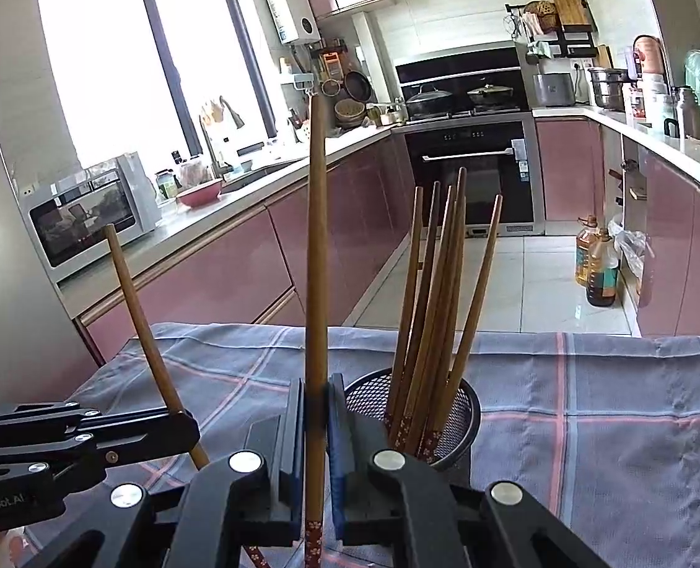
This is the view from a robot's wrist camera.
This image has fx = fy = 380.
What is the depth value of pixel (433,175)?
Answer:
Pixel (433,175) sits about 91.3 inches away.
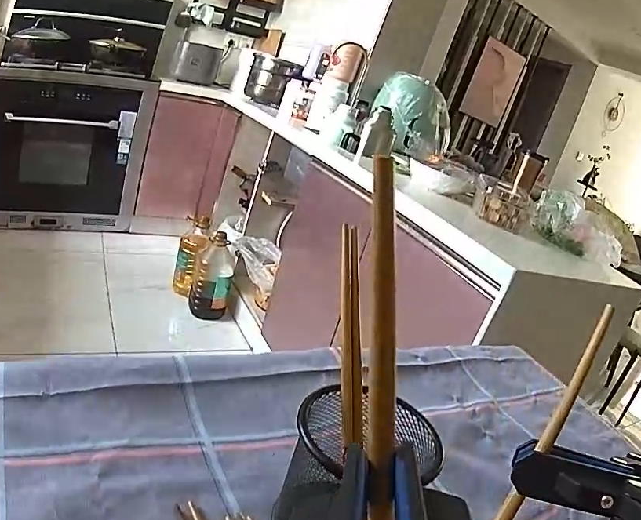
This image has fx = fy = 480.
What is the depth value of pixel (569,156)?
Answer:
Pixel (569,156) sits about 168.9 inches away.
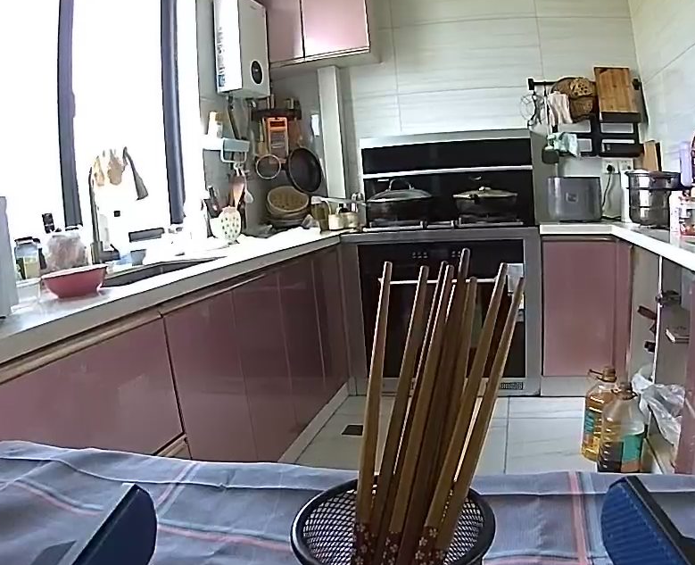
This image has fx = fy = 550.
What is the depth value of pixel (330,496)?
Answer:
Pixel (330,496) sits about 10.0 inches away.
